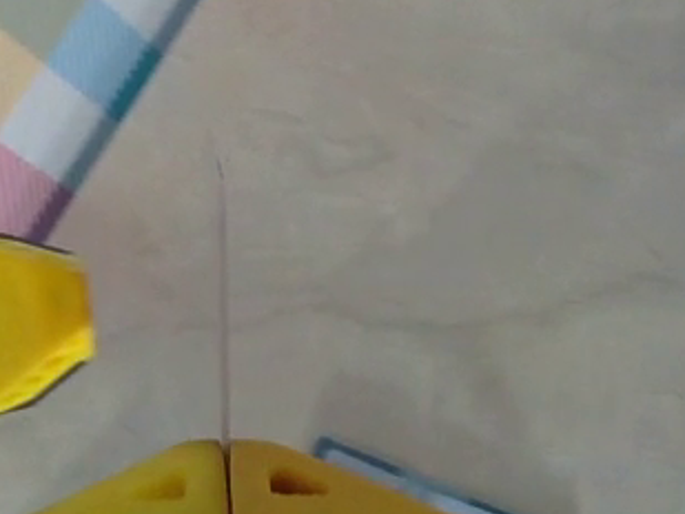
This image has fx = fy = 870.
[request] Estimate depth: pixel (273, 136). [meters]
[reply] 0.679 m
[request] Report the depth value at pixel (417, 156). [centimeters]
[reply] 59.2 cm
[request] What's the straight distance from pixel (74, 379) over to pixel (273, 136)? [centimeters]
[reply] 24.7 cm
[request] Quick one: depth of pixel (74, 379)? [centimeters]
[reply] 67.2 cm
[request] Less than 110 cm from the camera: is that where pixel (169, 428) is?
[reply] yes
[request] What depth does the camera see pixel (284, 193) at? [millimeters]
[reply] 642 mm
